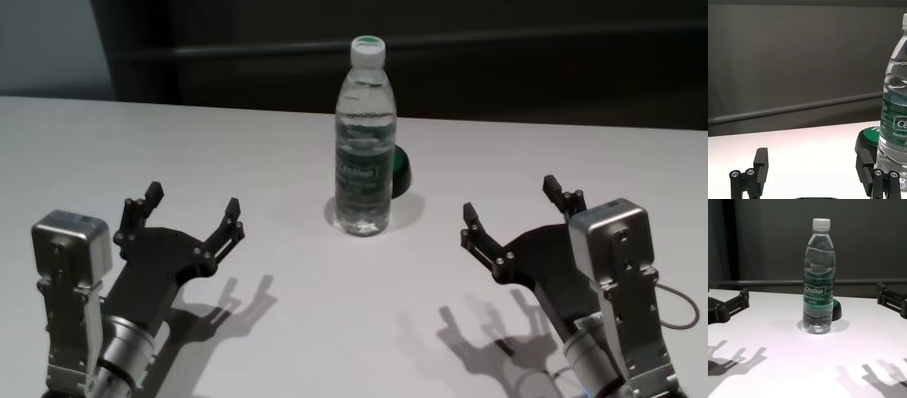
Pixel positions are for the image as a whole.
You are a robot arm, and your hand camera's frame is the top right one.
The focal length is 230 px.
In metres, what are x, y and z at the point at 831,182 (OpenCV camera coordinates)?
(0.034, 0.117, 0.326)

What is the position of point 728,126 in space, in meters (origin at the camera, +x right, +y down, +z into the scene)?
(-0.307, 0.103, 0.877)

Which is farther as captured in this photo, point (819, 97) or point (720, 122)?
point (819, 97)

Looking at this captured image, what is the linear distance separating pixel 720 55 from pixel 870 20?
2.067 ft

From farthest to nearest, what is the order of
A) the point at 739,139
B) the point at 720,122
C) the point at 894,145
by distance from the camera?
1. the point at 720,122
2. the point at 739,139
3. the point at 894,145

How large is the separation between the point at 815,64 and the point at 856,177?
652 mm

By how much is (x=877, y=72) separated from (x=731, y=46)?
2.144 feet

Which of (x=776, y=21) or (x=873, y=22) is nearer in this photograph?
(x=776, y=21)

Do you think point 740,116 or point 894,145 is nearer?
point 894,145

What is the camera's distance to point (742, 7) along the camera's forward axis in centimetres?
76.9

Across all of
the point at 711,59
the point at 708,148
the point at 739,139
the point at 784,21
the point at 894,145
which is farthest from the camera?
the point at 784,21

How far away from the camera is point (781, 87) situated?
90.7cm

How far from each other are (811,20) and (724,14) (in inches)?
12.67

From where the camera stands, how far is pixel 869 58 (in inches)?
40.30

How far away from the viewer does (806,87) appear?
94.9cm

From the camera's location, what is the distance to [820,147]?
41.9 centimetres

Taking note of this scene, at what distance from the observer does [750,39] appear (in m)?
0.809

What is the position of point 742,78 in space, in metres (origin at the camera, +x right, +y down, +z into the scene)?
(-0.240, -0.078, 0.838)

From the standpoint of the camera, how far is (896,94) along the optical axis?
0.907 feet

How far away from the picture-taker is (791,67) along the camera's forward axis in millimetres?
898

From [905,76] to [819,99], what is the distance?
722 mm

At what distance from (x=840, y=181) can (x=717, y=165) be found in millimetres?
193

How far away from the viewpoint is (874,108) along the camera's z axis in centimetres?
112.1
